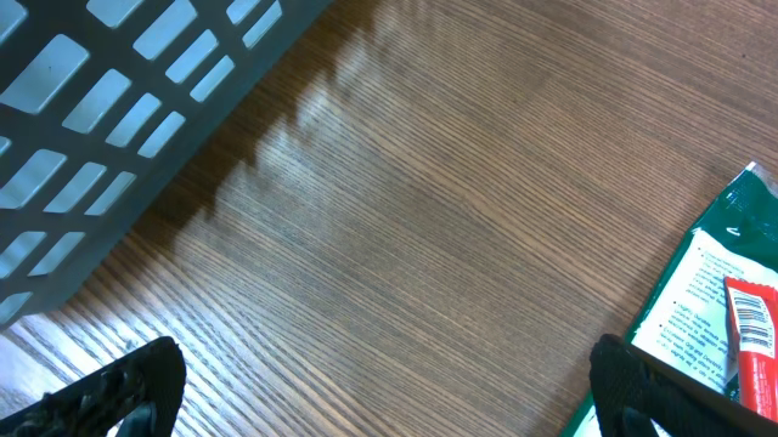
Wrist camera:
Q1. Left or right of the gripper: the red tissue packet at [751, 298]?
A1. right

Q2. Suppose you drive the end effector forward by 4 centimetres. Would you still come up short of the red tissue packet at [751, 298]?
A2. Yes.

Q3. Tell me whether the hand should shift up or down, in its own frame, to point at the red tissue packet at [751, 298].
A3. Down.

